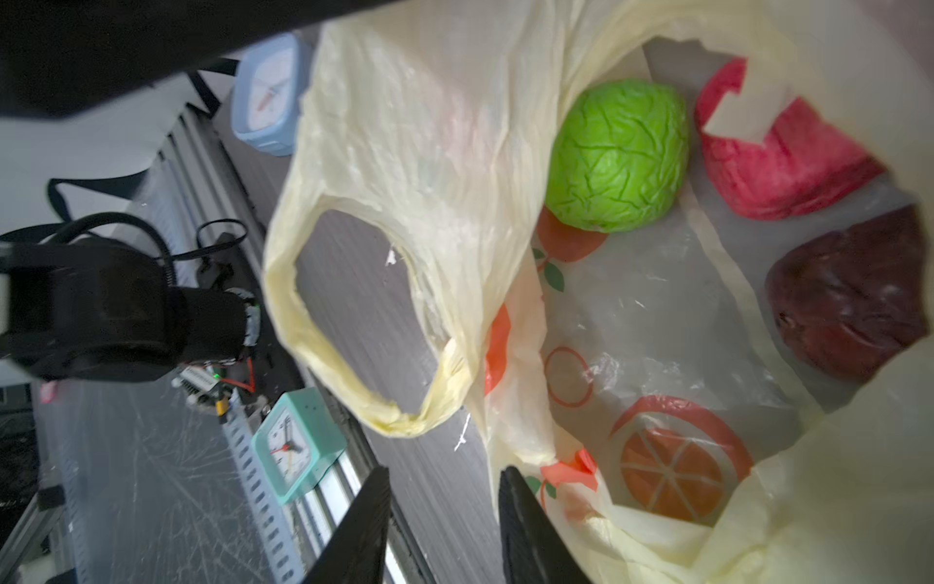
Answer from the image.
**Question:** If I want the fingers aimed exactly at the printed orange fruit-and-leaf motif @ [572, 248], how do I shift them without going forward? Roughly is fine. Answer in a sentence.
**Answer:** Lining the jaws up with the printed orange fruit-and-leaf motif @ [572, 248] requires a translation of 0.07 meters to the right and 0.02 meters up.

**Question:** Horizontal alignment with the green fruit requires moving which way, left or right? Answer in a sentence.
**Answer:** The side of the gripper that the green fruit is on is the right.

